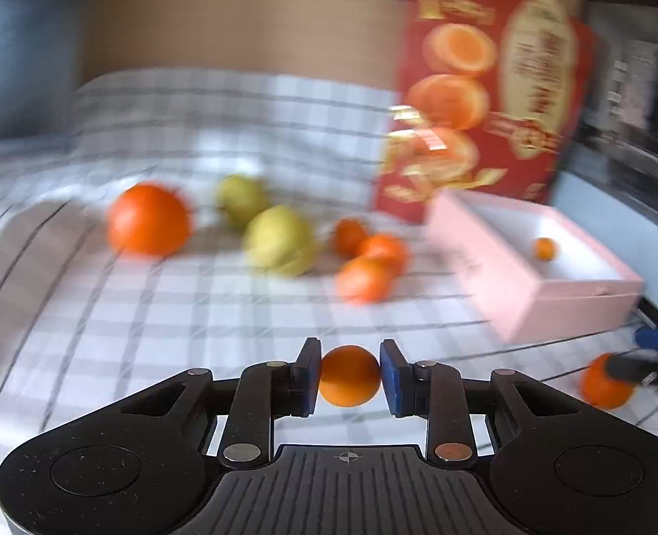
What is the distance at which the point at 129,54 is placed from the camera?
1.160 feet

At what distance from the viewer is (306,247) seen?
286 millimetres

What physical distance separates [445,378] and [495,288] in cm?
23.1

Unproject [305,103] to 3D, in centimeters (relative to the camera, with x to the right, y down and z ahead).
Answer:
(-3.3, -21.6, 43.8)

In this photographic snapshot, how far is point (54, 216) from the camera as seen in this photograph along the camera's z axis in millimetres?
286

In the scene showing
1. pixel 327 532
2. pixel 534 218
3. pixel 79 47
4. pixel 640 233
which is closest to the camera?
pixel 327 532

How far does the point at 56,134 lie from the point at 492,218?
20.35 inches

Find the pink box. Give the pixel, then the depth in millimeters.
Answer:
(528, 297), 250 millimeters

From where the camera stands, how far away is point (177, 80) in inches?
15.36

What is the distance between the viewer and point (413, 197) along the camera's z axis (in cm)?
44.6

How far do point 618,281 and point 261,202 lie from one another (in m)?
0.368

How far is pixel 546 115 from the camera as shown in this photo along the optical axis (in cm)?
37.3

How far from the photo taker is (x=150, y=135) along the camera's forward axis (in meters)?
0.371

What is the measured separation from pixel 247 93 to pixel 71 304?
33.2cm

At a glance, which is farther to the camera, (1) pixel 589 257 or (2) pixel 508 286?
(1) pixel 589 257

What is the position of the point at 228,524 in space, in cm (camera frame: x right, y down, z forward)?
(-1.6, 3.9, 4.3)

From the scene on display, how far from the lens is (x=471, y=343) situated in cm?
26.7

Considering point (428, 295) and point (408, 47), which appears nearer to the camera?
point (428, 295)
